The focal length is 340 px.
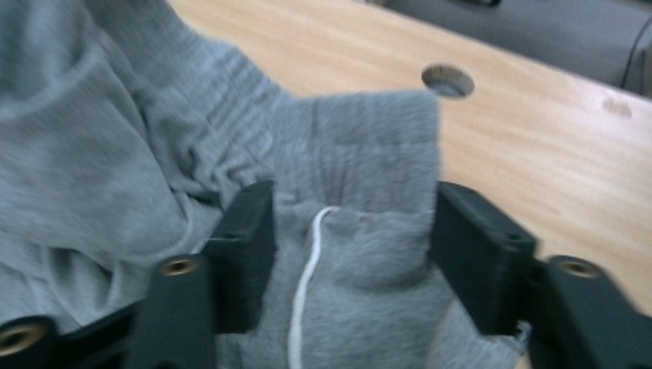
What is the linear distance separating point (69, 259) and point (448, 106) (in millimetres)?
287

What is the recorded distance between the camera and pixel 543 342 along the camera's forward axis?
0.199ft

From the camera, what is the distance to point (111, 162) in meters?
0.14

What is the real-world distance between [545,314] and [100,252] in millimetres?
178

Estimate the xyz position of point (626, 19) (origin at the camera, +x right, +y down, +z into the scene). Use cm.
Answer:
(147.7, -80.8, 163.2)

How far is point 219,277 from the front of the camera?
0.07m

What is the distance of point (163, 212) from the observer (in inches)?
6.47

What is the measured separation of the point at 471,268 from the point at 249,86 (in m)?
0.17

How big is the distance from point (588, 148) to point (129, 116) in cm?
33.1

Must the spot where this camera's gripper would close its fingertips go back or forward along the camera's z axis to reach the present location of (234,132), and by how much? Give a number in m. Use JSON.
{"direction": "forward", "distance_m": 0.075}

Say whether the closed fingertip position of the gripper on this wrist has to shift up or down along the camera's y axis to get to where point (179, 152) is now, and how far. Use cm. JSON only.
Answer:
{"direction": "up", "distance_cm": 2.3}

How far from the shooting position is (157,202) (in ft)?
0.54

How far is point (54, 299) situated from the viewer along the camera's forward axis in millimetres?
160

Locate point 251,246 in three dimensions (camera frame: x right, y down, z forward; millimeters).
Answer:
(-16, 13, 72)

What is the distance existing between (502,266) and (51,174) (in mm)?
154

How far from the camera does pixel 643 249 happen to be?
22.1 centimetres

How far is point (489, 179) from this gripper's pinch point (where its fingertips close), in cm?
17.7

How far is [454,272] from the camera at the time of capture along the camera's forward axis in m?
0.09

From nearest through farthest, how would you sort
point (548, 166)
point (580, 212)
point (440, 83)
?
1. point (580, 212)
2. point (548, 166)
3. point (440, 83)

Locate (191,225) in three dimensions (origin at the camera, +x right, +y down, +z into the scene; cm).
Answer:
(-6.8, 2.1, 17.1)

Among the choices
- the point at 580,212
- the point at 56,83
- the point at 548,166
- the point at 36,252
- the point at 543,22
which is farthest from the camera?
the point at 543,22

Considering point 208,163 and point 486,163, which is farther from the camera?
point 486,163

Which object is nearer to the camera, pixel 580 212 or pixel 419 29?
pixel 580 212

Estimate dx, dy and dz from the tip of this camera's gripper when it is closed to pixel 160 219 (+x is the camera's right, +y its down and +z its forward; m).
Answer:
(-0.089, 0.011, 0.051)

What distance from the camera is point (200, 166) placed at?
17.9cm

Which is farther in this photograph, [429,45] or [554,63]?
[554,63]

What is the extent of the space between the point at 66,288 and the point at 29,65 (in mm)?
102
